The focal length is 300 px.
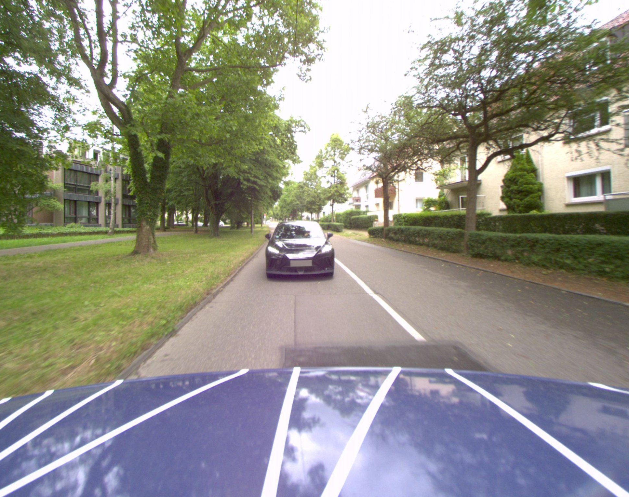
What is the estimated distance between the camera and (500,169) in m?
18.1

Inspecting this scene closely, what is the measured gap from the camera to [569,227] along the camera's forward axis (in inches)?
445

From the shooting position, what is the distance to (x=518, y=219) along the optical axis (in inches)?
527

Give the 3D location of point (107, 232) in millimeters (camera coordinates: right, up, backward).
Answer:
(-19848, 1535, -27257)

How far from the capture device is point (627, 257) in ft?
20.4

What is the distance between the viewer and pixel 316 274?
892 centimetres

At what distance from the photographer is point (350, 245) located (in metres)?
18.6

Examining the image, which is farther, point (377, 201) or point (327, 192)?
point (377, 201)

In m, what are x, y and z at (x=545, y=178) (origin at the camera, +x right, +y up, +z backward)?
(11.59, 3.58, -15.32)

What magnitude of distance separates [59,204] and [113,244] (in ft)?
44.9

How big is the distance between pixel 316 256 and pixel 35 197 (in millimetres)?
9483

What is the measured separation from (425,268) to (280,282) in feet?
16.4

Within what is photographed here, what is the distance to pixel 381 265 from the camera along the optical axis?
10526mm

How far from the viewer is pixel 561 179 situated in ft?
47.7

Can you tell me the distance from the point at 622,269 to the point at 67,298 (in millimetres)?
11294

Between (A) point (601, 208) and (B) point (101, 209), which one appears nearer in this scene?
(A) point (601, 208)

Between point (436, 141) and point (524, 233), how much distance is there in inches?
222

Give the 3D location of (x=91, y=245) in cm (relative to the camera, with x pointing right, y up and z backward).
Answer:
(-1312, 17, -1673)

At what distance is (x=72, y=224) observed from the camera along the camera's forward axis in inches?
1029

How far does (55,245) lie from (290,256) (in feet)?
59.5

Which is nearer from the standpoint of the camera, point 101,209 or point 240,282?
point 240,282

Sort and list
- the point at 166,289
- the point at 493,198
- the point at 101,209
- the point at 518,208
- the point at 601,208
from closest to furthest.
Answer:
the point at 166,289 → the point at 601,208 → the point at 518,208 → the point at 493,198 → the point at 101,209

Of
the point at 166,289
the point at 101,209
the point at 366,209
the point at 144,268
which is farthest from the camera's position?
the point at 366,209
